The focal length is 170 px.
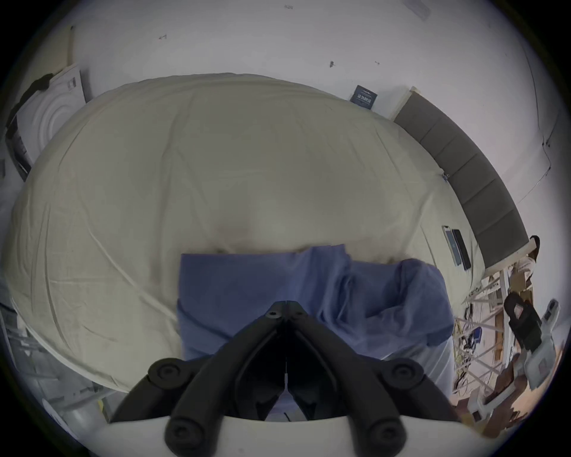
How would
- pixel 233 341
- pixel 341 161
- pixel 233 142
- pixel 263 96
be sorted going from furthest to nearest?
pixel 263 96 → pixel 341 161 → pixel 233 142 → pixel 233 341

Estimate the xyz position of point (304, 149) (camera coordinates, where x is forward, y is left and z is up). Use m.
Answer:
(0.337, -0.041, 0.171)

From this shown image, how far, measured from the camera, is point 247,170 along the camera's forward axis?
0.26 meters

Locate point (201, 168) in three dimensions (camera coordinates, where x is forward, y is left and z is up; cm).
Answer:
(24.1, 13.7, 9.8)

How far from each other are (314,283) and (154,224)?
0.722ft

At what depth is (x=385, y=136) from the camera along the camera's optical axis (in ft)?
1.92

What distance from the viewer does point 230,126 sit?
316 mm

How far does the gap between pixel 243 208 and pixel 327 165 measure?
0.21 m

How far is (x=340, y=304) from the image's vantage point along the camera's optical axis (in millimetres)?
190

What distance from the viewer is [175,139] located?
258 millimetres

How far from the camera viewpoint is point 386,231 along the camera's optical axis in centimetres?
29.6

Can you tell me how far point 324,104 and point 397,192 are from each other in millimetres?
469

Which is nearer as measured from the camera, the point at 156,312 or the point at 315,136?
the point at 156,312

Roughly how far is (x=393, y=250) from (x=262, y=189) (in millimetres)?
262

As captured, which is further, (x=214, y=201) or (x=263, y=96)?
(x=263, y=96)

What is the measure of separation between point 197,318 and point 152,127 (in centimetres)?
41.1

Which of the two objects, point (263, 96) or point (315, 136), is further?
point (263, 96)

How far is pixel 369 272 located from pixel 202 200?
0.26 m

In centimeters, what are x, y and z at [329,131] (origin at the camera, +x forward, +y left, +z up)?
(42.1, -12.4, 27.7)

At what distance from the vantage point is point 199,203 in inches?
8.38

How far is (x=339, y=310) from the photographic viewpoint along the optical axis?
0.19m

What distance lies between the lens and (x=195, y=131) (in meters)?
0.28

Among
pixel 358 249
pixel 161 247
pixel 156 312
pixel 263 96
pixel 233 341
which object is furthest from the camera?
pixel 263 96
